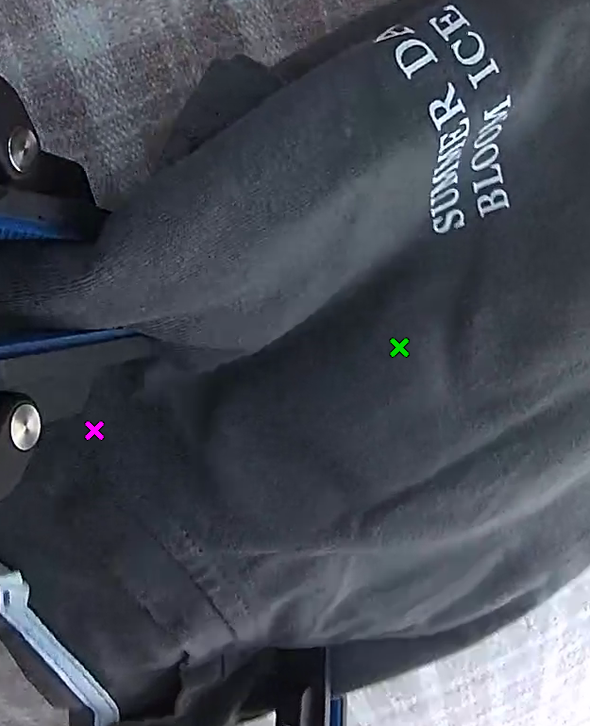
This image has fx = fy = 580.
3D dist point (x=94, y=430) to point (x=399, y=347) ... 7.3 centimeters
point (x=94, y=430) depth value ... 13.3 centimeters
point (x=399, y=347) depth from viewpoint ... 12.7 centimeters
